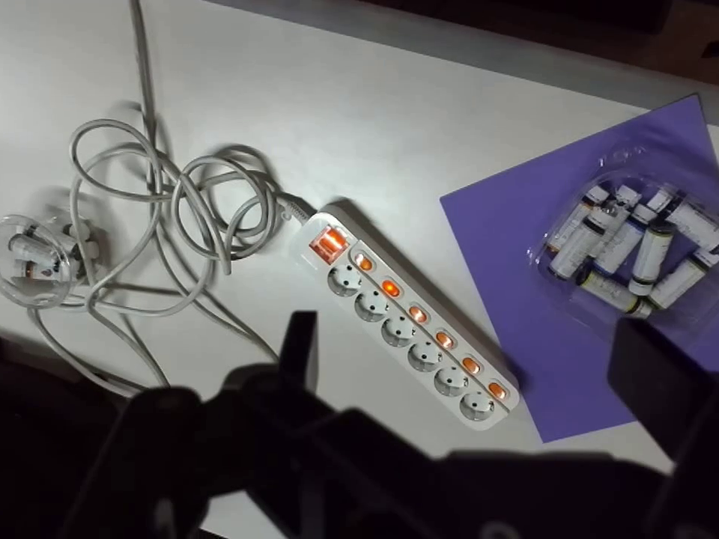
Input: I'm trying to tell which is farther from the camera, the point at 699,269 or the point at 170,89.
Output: the point at 170,89
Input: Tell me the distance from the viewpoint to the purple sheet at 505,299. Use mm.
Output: 619 mm
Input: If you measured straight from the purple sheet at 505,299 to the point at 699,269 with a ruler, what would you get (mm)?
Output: 192 mm
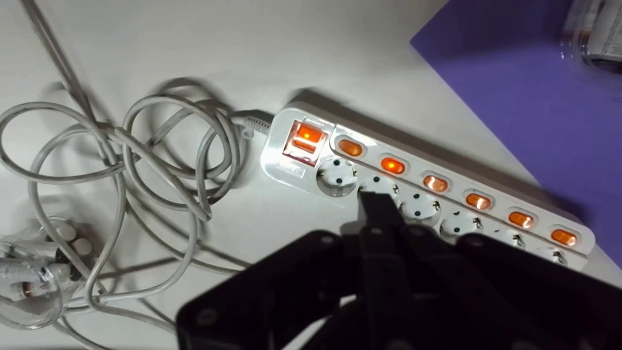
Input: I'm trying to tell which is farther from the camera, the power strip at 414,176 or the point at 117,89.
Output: the point at 117,89
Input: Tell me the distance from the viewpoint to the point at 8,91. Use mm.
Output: 394 mm
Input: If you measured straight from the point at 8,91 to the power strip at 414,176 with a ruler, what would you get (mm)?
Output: 445 mm
